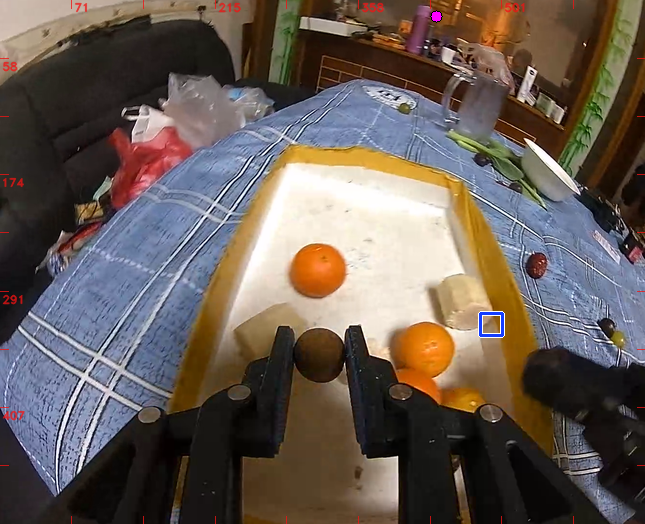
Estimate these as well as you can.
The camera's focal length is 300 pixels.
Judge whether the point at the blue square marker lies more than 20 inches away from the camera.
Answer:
nope
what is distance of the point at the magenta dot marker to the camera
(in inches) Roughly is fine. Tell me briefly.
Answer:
The depth is 34 inches.
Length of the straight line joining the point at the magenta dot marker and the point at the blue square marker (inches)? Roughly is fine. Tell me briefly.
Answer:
About 52 inches.
